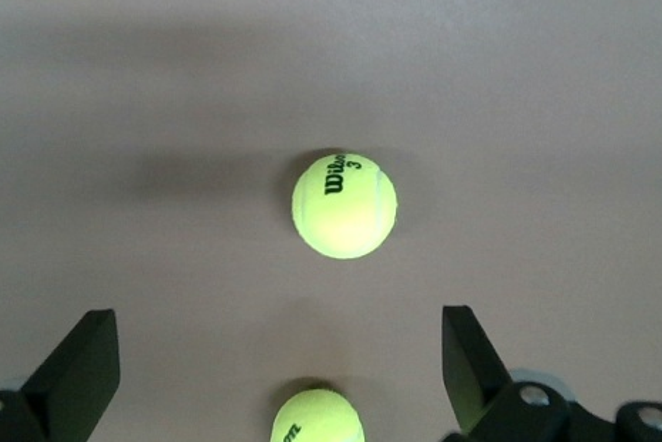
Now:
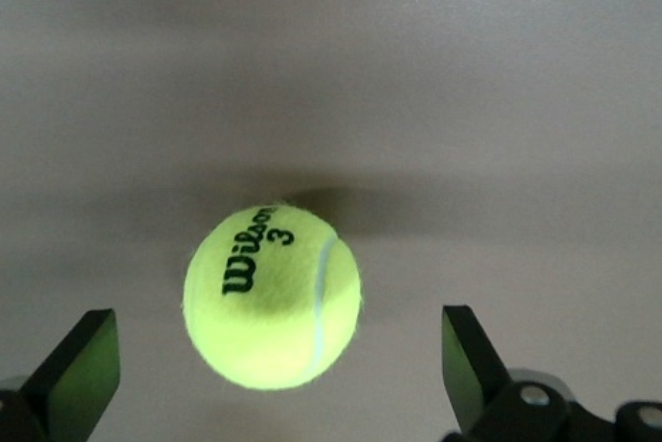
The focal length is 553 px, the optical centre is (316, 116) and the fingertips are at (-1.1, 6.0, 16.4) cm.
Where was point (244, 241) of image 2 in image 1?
[334, 167]
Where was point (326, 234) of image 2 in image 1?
[376, 167]
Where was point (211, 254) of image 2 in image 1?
[314, 176]
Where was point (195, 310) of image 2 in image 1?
[306, 207]
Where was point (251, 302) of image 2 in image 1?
[342, 198]
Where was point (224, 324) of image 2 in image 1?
[326, 211]
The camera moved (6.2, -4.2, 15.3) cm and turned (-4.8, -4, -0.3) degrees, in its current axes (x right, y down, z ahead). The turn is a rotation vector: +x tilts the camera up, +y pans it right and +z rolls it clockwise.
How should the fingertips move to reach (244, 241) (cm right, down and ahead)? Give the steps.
Match in image 1: (334, 167)
Lens distortion: small
Corrected for the turn = (334, 167) rotated by (4.8, 4, 0.3) degrees = (373, 121)
Parallax in x = 373 − 244 = 129 px
Pixels from centre = 373 − 316 = 57 px
Depth = (focal length × move right − pixels from centre × move ahead) ÷ parallax = (553 × 6.2 − 57 × 15.3) ÷ 129 = (3428.6 − 872.1) ÷ 129 = 2556.5 ÷ 129 = 19.8 cm
Right of the camera = (x − centre x) × depth ÷ focal length = (244 − 316) × 19.8 ÷ 553 = -2.6 cm
Down from the camera = (y − centre y) × depth ÷ focal length = (241 − 116) × 19.8 ÷ 553 = 4.5 cm
Offset = (right, down, depth) − fingertips = (-2.6, 4.5, 19.8) − (-1.1, 6.0, 16.4) = (-1.5, -1.5, 3.4) cm
Between the fingers? no
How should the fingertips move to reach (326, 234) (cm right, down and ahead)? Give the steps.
Match in image 1: (376, 167)
Lens distortion: small
Corrected for the turn = (376, 167) rotated by (4.8, 4, 0.3) degrees = (415, 121)
Parallax in y = 121 − 234 = -113 px
Pixels from centre = 121 − 116 = 5 px
Depth = (focal length × move down − pixels from centre × move ahead) ÷ parallax = (553 × (-4.2) − 5 × 15.3) ÷ (-113) = (-2322.6 − 76.5) ÷ (-113) = -2399.1 ÷ (-113) = 21.2 cm
Right of the camera = (x − centre x) × depth ÷ focal length = (326 − 316) × 21.2 ÷ 553 = 0.4 cm
Down from the camera = (y − centre y) × depth ÷ focal length = (234 − 116) × 21.2 ÷ 553 = 4.5 cm
Offset = (right, down, depth) − fingertips = (0.4, 4.5, 21.2) − (-1.1, 6.0, 16.4) = (1.5, -1.5, 4.8) cm
Between the fingers? no
